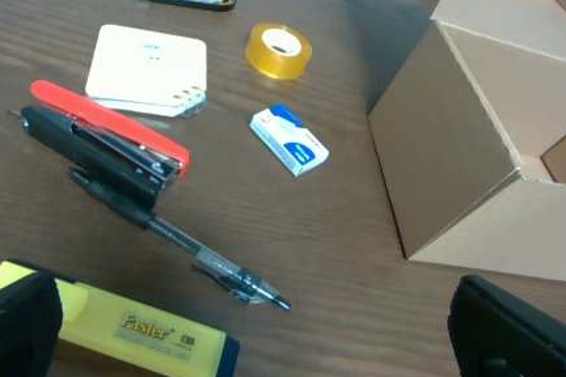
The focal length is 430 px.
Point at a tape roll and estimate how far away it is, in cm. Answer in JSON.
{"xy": [279, 50], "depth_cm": 36.0}
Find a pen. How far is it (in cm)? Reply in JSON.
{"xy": [232, 276], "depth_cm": 22.8}
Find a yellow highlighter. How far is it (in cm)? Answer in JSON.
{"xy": [151, 338], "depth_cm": 19.1}
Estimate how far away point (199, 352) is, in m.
0.193
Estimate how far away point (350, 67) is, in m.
0.409
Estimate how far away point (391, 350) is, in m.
0.236
